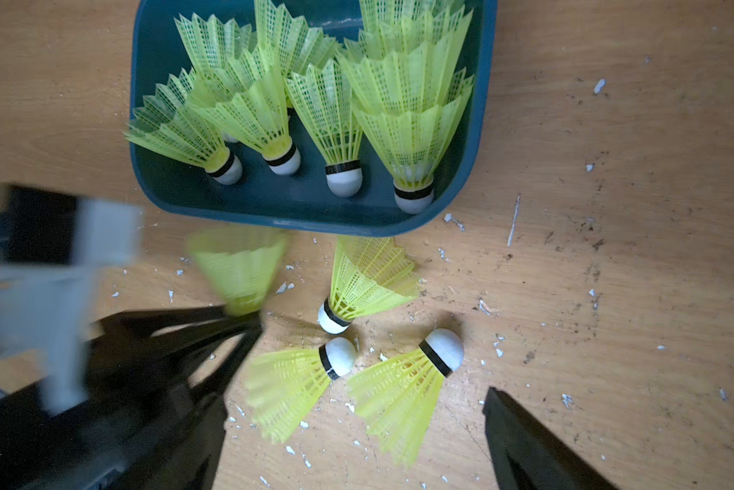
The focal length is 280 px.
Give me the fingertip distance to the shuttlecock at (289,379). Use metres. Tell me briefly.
About 0.127 metres straight-line.
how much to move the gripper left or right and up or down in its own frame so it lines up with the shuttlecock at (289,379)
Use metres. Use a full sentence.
The gripper should go 0.043 metres to the left and 0.086 metres down.
